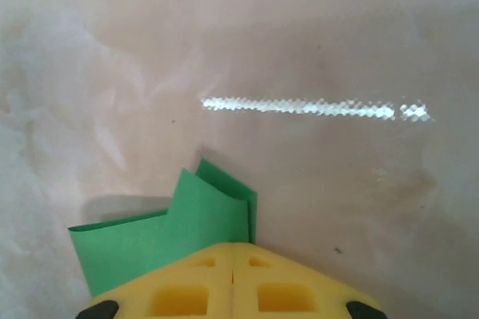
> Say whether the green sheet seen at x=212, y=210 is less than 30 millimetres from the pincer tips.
yes
